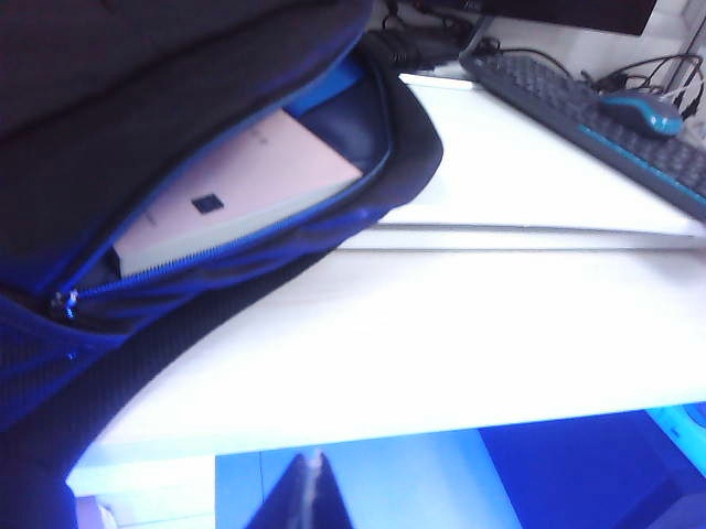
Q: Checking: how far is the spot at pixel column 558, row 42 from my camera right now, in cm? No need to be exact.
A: 82 cm
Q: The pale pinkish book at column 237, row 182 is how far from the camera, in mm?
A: 314 mm
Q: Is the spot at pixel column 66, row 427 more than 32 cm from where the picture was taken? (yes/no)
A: No
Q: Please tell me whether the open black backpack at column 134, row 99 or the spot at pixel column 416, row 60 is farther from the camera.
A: The spot at pixel column 416, row 60
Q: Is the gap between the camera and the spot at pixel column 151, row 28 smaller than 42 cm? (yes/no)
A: Yes
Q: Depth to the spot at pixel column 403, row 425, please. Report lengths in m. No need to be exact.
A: 0.32 m
